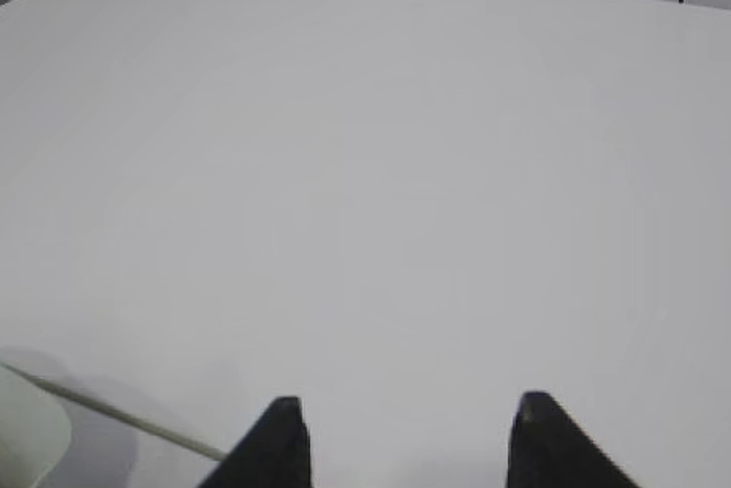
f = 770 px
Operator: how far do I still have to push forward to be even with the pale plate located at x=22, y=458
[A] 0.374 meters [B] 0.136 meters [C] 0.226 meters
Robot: [B]
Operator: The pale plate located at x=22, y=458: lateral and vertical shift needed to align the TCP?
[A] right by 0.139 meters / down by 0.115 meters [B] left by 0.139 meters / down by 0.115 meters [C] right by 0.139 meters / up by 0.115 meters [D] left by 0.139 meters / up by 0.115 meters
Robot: [B]
